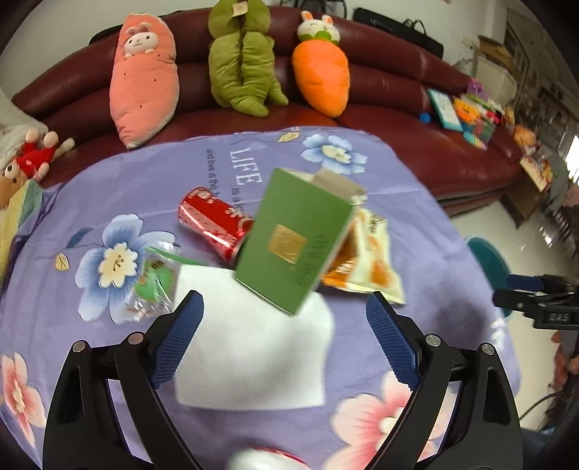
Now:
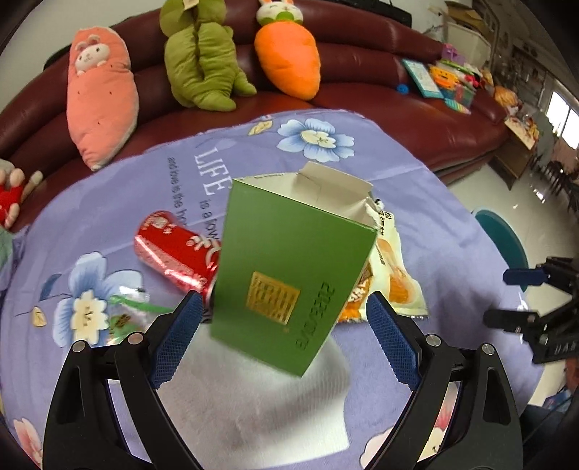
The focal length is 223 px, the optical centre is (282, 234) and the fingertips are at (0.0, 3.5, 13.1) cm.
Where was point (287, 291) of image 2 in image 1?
[298, 239]
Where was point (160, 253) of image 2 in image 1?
[201, 217]
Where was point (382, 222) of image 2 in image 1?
[374, 222]
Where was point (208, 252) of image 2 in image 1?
[240, 220]
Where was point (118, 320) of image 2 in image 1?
[154, 263]
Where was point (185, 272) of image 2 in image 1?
[220, 232]
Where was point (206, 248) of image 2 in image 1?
[239, 217]
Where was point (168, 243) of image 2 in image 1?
[209, 210]
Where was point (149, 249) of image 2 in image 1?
[190, 214]
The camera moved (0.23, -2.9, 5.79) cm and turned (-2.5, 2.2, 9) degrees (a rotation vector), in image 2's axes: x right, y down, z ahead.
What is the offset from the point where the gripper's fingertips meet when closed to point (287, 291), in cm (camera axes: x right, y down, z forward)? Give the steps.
Same point in image 1: (298, 239)
Lens distortion: small
With the camera's turn undone = (298, 239) rotated by (2.5, -2.2, -9) degrees = (289, 227)
Disparity in y = 227 - 291 = -64 px
Pixels from centre = 227 - 234 = -7 px
Depth = (focal length * move down - pixels from centre * move ahead) / disparity = (223 * (-2.9) - (-7) * 5.79) / (-64) = (-646.7 - (-40.53)) / (-64) = -606.17 / (-64) = 9.5 cm
Right of the camera = (x - centre x) * depth / focal length = (287 - 282) * 9.5 / 223 = 0.2 cm
Down from the camera = (y - centre y) * depth / focal length = (291 - 234) * 9.5 / 223 = 2.4 cm
From the fingertips = (right, down, depth) - fingertips = (0.2, 2.4, 9.5) - (0.0, 3.5, 13.1) = (0.2, -1.1, -3.6) cm
Would the fingertips close on that exact spot? no
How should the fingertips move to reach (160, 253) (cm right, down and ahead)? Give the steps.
Same point in image 1: (201, 217)
Lens distortion: too large to triangulate
Depth by eye ~ 15.6 cm
Right of the camera ~ -9.6 cm
Down from the camera ~ 1.5 cm
From the fingertips = (right, down, depth) - fingertips = (-9.6, 1.5, 15.6) - (0.0, 3.5, 13.1) = (-9.6, -2.0, 2.5) cm
Would the fingertips close on that exact spot? no
